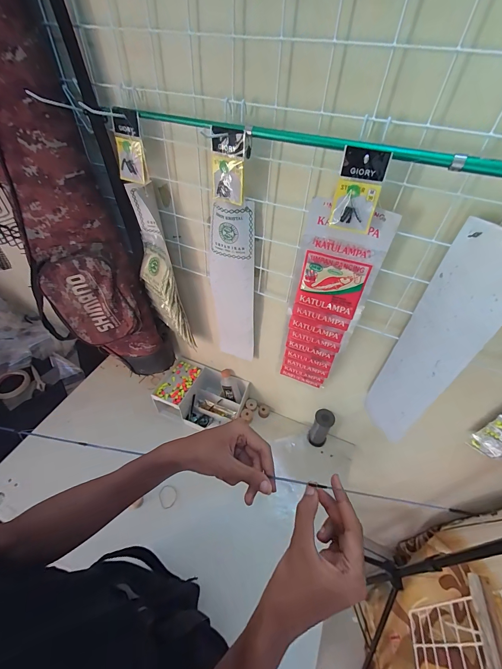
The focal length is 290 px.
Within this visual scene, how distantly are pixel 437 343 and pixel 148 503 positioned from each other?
0.690 m

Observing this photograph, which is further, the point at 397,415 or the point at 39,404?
the point at 39,404

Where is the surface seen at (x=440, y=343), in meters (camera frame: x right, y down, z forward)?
(0.276, 0.011, 0.420)

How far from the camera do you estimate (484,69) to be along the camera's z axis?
27.5 cm

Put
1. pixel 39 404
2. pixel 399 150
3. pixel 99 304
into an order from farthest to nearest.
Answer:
1. pixel 39 404
2. pixel 99 304
3. pixel 399 150

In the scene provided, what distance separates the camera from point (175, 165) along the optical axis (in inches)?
18.06

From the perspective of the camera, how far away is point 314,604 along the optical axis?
26.9 cm

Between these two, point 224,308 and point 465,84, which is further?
point 224,308

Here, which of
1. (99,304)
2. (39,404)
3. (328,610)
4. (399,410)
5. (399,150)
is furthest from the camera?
(39,404)

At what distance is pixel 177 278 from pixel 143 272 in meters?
0.073

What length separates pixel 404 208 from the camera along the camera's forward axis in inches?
14.68

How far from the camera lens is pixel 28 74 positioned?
1.210 ft

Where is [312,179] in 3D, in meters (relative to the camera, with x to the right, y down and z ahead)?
(0.085, -0.215, 0.386)

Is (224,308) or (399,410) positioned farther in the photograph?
(224,308)

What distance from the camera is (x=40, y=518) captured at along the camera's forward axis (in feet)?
1.183

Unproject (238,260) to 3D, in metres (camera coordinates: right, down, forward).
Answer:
(-0.023, -0.135, 0.512)

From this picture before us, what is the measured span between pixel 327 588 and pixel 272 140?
0.489 meters

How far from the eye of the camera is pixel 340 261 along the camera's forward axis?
0.432 metres

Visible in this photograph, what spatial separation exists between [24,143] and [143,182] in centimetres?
17.2

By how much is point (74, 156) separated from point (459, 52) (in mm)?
502

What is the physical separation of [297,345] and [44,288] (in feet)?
1.647

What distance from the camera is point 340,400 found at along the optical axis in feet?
2.315

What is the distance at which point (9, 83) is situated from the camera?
1.214 ft
